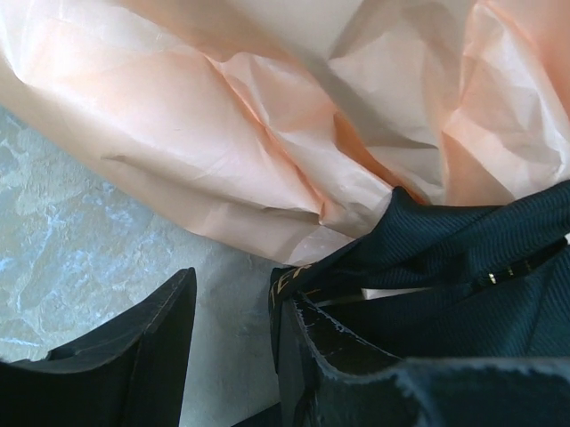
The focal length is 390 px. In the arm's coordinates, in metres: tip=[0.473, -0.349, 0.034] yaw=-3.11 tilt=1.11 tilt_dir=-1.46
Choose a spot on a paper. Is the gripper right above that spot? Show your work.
Paper: at (254, 110)
Going straight down, the gripper lands at: (240, 282)
Gap right in the picture: about 0.017 m
Gap up in the picture: about 0.036 m
Picture right, in the arm's axes = (cos(yaw), sin(yaw)) = (cos(-3.11), sin(-3.11)) = (-1.000, -0.032)
Picture up, in the arm's axes = (-sin(yaw), cos(yaw)) = (0.032, -1.000)
Move = gap right * picture right + gap up * picture up = 0.017 * (-1.000, -0.032) + 0.036 * (0.032, -1.000) = (-0.016, -0.037) m
Target = tip + move = (0.473, -0.349) + (-0.016, -0.037) = (0.457, -0.386) m
Distance to move = sqrt((-0.016)^2 + (-0.037)^2) = 0.040 m
Lined up (within 0.02 m)? 0.040 >= 0.02, so no
